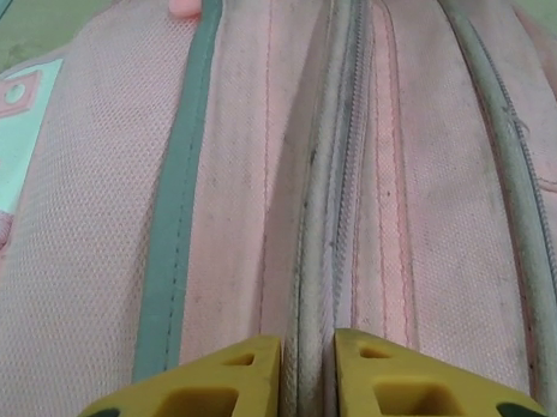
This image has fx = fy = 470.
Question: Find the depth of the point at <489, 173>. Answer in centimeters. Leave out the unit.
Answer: 12.6

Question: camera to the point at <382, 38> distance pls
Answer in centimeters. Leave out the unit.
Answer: 15.2

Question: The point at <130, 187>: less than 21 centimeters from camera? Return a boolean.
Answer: true

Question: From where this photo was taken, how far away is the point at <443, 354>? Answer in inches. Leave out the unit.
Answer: 4.2

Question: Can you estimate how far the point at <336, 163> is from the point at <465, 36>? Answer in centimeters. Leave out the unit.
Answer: 7.8

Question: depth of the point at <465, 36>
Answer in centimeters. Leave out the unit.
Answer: 14.9

